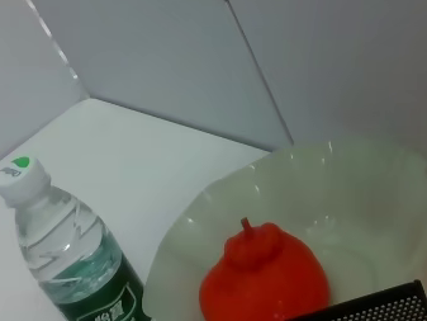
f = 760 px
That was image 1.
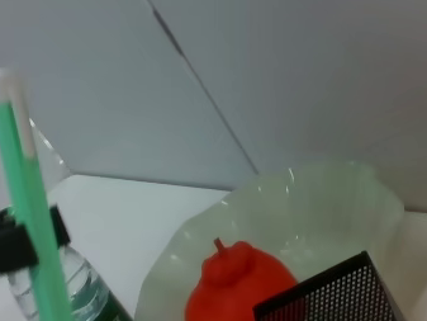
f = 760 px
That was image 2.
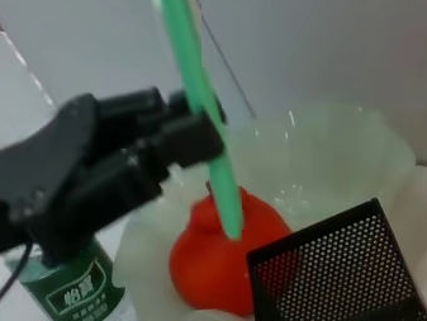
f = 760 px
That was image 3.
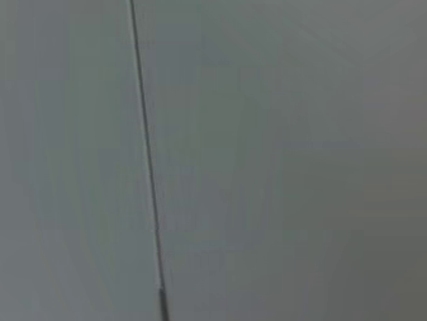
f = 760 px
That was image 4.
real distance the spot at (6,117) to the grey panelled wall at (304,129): 0.295m
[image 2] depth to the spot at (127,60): 0.735m
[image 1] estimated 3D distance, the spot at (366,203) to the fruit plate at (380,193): 0.016m
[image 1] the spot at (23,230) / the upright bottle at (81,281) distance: 0.051m
